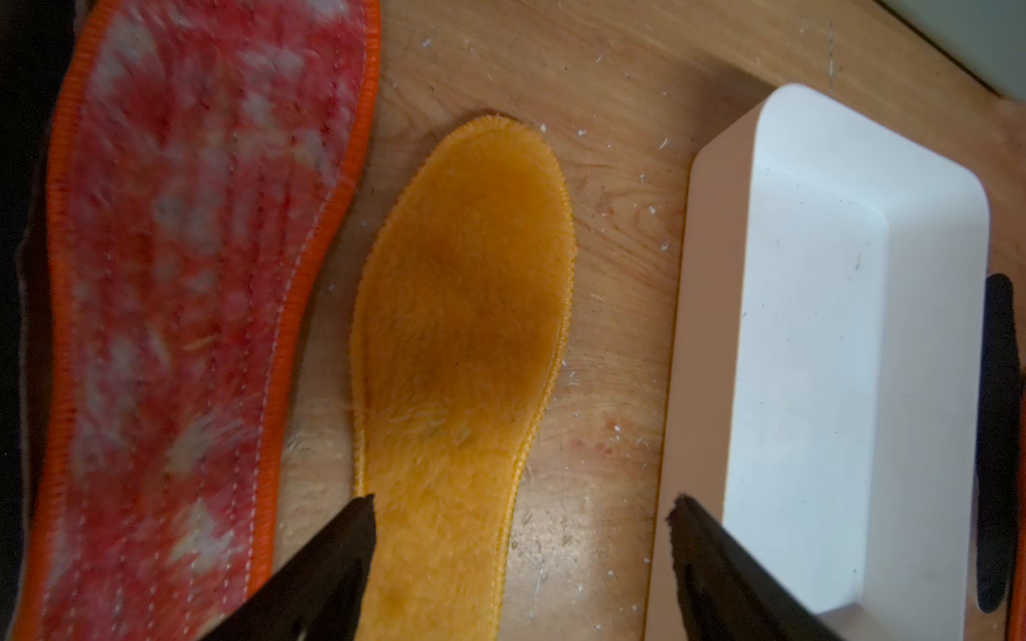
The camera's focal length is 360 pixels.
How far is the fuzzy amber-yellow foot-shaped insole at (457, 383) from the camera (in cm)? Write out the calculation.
Real size ≈ 7.6 cm
Edge pixels: (352, 366), (548, 398)
Size in the image = √((548 − 352)² + (398 − 366)²) = 199 px
Depth = focal length × real size ÷ size in the image = 360 × 7.6 ÷ 199 = 13.7 cm
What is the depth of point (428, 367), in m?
0.13
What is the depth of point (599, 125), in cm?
16.1
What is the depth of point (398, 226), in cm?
13.0
